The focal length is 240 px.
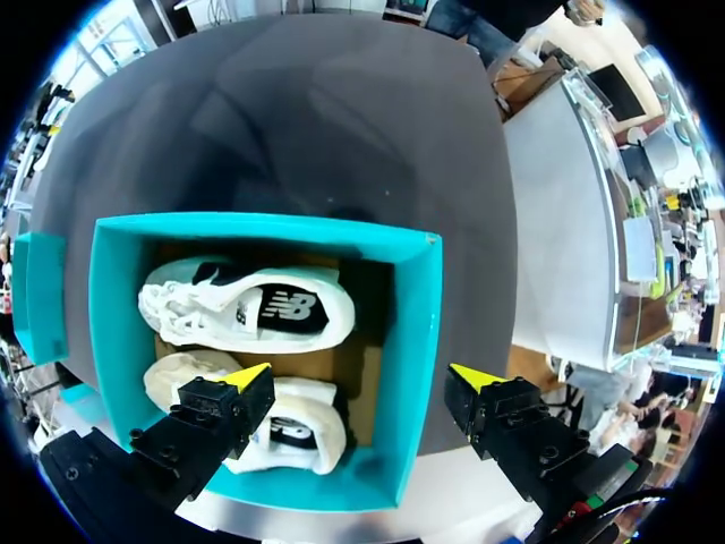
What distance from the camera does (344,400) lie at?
0.997 feet

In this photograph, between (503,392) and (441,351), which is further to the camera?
(441,351)

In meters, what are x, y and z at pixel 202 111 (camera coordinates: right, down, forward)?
(-0.289, -0.303, 0.285)

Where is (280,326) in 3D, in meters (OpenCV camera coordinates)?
(-0.088, 0.054, 0.248)

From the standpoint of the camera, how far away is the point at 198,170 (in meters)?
0.29

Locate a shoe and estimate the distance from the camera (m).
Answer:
(297, 428), 0.247 m

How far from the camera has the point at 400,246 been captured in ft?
0.70

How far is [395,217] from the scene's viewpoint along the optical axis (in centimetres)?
32.7

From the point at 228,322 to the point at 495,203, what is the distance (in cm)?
42.8

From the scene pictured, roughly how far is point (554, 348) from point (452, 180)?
78.4cm

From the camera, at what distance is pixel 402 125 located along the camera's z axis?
1.098ft

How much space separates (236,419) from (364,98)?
17.57 inches

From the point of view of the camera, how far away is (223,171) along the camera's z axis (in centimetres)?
29.3

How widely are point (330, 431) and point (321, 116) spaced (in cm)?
43.1

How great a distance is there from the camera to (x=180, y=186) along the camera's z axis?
282mm

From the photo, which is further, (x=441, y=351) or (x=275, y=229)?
(x=441, y=351)

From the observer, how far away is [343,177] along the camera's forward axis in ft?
1.04

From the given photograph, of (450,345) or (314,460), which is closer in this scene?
(314,460)

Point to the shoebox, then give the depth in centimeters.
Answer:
[416,340], 21.0 centimeters
